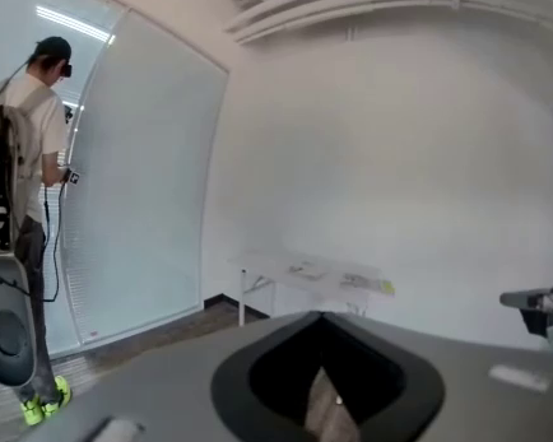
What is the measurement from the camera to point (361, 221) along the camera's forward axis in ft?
3.788

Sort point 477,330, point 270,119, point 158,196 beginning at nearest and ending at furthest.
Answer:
point 477,330 → point 158,196 → point 270,119

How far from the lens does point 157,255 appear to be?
55.01 inches

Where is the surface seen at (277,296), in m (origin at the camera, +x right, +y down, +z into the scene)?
(-0.007, 0.605, 1.498)

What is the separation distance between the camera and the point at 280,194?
1.522 m

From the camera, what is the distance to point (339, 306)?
1.193 metres

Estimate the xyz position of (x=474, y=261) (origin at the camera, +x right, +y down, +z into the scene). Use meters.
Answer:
(1.113, 0.237, 0.726)

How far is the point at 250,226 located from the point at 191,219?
1.647 feet

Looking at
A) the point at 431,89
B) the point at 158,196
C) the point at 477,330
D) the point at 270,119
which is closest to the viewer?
the point at 477,330

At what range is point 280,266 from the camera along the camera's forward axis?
3.450ft

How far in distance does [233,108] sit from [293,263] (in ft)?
5.100

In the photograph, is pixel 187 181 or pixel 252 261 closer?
pixel 252 261

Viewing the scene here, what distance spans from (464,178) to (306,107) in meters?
1.274

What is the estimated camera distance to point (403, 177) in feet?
3.297

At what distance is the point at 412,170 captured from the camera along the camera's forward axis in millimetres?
974

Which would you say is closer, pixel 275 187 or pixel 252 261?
pixel 252 261

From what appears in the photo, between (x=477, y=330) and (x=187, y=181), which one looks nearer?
(x=477, y=330)

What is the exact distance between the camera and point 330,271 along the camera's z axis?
975mm

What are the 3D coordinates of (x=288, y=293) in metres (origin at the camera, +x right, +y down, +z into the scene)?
(0.082, 0.563, 1.435)

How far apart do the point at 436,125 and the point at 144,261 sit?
2.202 metres

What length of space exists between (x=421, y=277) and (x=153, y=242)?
1836 mm

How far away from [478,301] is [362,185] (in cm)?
104.5

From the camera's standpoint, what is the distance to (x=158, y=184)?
1335 millimetres
